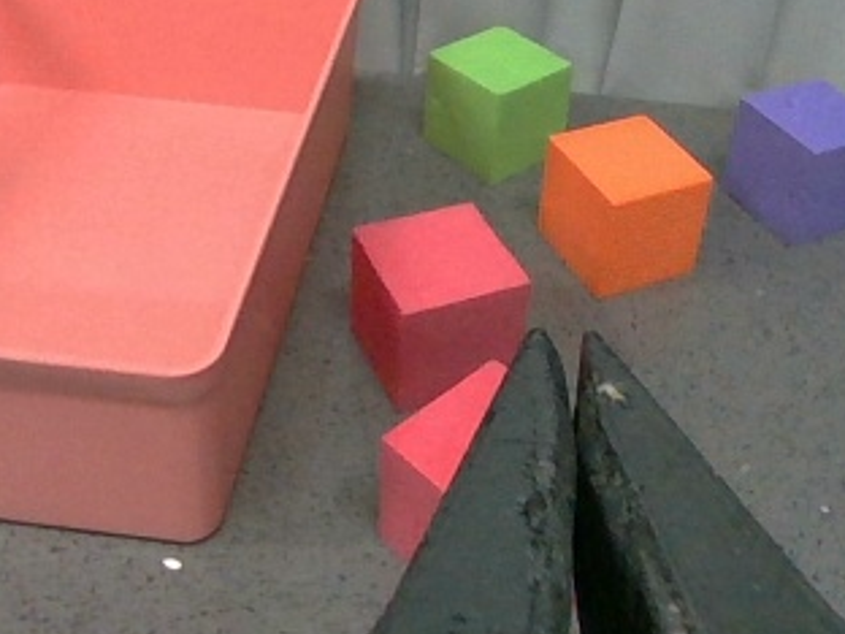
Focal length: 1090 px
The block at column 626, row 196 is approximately 94 mm in width.
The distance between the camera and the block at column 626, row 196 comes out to 513 mm.
